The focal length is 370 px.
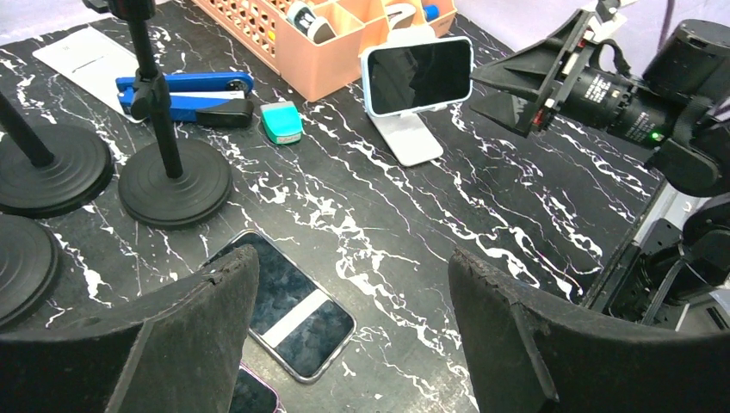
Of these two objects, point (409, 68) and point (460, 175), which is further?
point (460, 175)

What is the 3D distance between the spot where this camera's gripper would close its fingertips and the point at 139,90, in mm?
220

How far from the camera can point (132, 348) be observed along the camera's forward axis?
0.067 m

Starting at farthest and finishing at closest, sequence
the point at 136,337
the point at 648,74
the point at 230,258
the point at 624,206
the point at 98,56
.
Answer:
the point at 624,206
the point at 98,56
the point at 648,74
the point at 230,258
the point at 136,337

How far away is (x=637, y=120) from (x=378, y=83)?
273 mm

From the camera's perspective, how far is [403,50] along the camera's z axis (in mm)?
410

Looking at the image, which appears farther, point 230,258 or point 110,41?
point 110,41

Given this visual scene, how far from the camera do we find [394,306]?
37.6cm

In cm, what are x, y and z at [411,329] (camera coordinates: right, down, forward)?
(5.2, 11.7, 36.6)

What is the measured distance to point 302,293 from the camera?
354 millimetres

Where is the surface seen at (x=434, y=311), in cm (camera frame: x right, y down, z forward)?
(7.8, 10.3, 38.1)

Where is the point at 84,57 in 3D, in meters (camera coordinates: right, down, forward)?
(-0.346, -0.194, 0.465)

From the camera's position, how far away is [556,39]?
37.4 cm

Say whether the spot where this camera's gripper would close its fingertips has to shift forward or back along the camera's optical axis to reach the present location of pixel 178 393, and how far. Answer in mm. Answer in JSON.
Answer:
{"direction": "back", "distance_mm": 65}

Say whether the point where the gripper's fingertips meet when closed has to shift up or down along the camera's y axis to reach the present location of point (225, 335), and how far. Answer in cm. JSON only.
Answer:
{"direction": "down", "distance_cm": 2.1}

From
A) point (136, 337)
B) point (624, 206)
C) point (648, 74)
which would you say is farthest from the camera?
point (624, 206)

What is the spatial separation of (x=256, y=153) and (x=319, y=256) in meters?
0.152

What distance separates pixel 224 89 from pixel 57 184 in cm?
20.6

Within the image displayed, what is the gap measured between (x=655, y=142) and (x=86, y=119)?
2.051ft

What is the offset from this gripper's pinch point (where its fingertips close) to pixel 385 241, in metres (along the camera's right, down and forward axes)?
(0.032, 0.017, 0.264)

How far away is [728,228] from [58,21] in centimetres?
81.1

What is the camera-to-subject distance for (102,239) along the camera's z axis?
13.99 inches

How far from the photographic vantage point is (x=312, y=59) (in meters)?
0.449

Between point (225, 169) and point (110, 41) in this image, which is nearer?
point (225, 169)

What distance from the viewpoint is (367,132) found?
19.48 inches

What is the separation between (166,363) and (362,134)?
437mm

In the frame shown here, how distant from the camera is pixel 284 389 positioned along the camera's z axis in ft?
1.041
